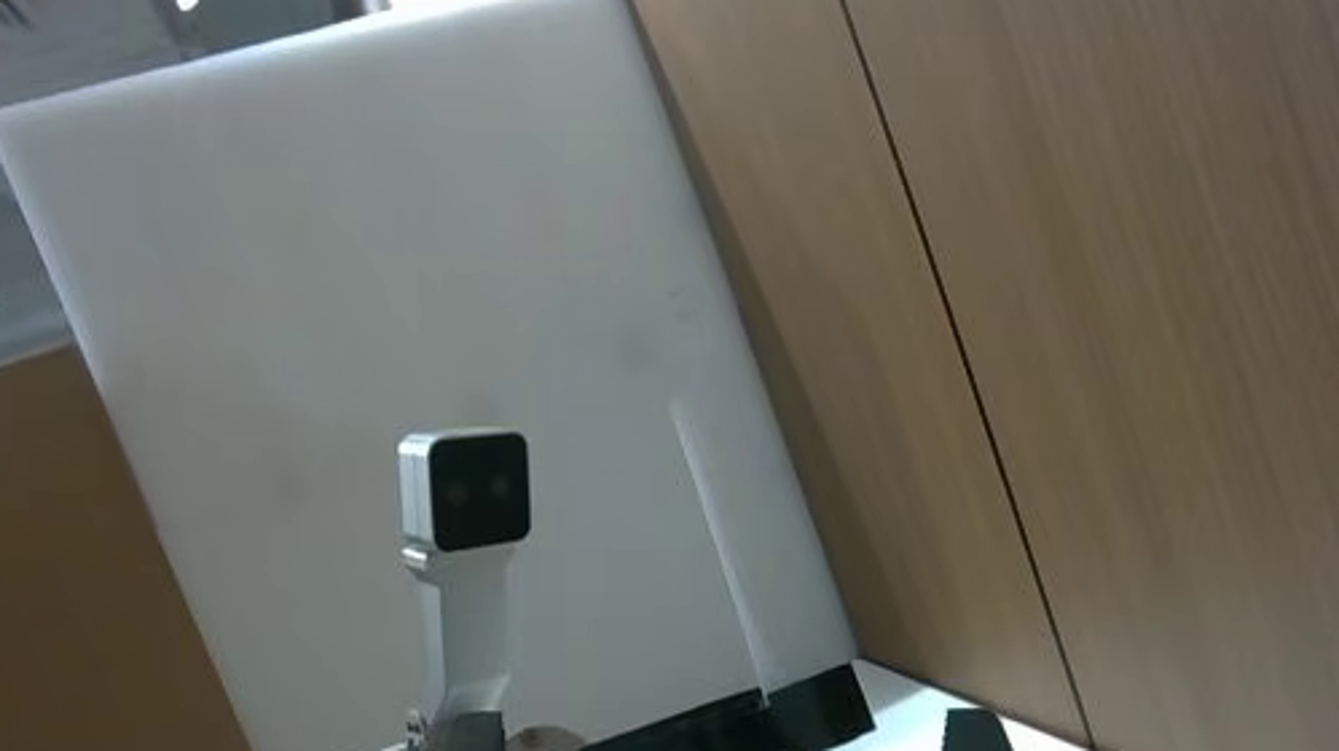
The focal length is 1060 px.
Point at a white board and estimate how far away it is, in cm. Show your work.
Location: (339, 240)
Edges: (139, 484), (722, 280)
Apparent size = √((722 - 139)² + (484 - 280)²) = 618 px
Real size ≈ 52.9 cm
Depth = focal length · real size / apparent size = 1060 · 52.9 / 618 = 90.7 cm
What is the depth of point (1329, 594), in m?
0.43
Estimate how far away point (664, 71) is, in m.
0.93
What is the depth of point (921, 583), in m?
0.83
